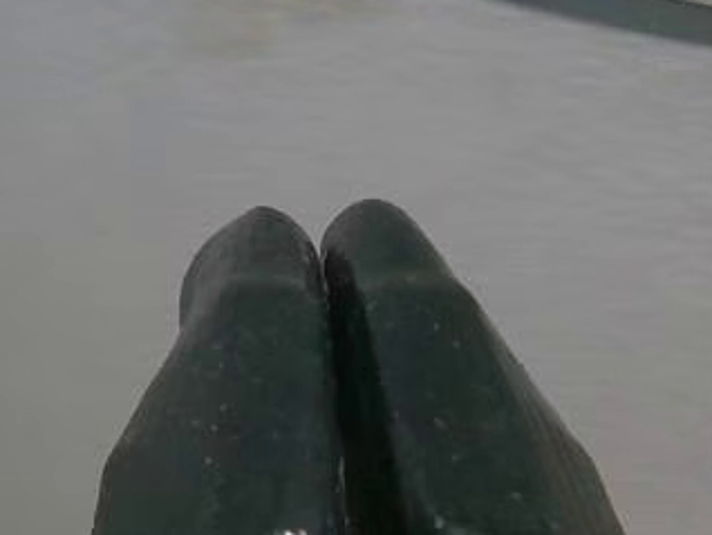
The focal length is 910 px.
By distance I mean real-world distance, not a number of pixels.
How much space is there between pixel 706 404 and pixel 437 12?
6.89 inches

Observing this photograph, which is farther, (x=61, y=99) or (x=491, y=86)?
(x=61, y=99)

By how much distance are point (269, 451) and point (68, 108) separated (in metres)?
0.371

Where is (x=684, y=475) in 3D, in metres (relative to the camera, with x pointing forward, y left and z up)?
(0.374, -0.125, -0.079)

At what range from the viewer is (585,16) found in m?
0.307

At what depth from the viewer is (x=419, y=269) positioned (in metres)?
0.081

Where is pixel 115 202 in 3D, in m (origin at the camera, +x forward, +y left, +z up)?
(0.414, 0.113, 0.030)

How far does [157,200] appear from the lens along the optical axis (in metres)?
0.405

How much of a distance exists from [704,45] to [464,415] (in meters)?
0.268

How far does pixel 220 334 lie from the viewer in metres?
0.070

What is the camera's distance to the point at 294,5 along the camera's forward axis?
342mm

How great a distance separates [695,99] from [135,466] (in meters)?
0.285

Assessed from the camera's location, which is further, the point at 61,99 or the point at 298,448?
the point at 61,99

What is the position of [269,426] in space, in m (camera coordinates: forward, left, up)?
(0.063, 0.006, -0.011)

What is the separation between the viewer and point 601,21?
1.004 ft

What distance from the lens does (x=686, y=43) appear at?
30.1cm

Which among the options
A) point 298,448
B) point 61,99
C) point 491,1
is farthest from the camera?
point 61,99

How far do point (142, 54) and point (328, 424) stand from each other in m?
0.336

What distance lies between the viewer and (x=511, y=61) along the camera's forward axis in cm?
32.4

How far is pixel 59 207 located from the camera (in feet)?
1.399

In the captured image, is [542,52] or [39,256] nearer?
[542,52]

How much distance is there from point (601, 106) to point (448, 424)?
0.898 ft

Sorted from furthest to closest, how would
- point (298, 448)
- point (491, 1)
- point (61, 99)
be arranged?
point (61, 99), point (491, 1), point (298, 448)
